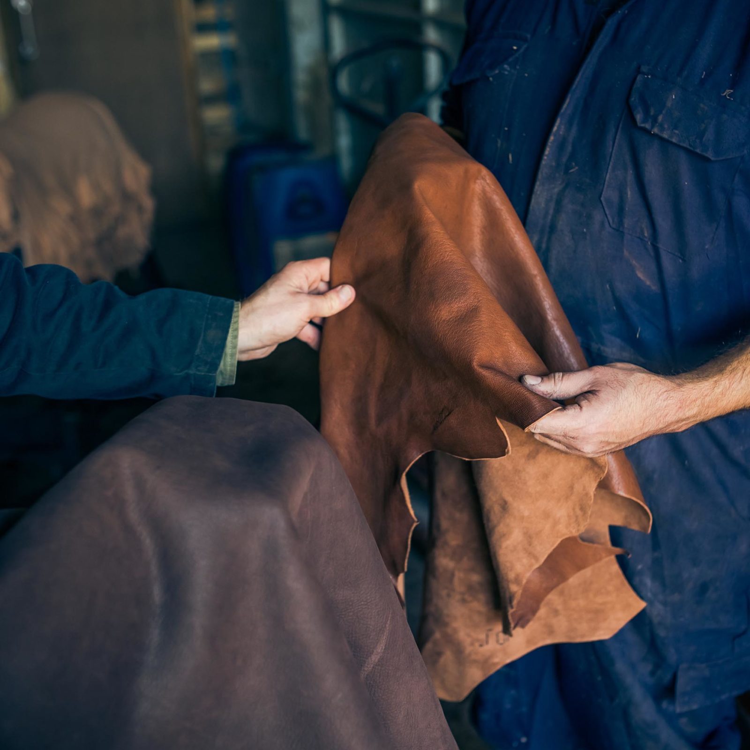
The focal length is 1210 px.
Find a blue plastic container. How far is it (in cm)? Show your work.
Location: (281, 209)
Opposite edges: (249, 293), (303, 146)
Size in pixels = √((303 - 249)² + (293 - 146)²) = 157 px
Physical size ≈ 43.2 cm
Distance from the camera = focal length × physical size / size in pixels = 1210 × 43.2 / 157 = 332.9 cm
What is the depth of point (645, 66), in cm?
120.5
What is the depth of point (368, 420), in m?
1.16
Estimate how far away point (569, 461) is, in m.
1.11
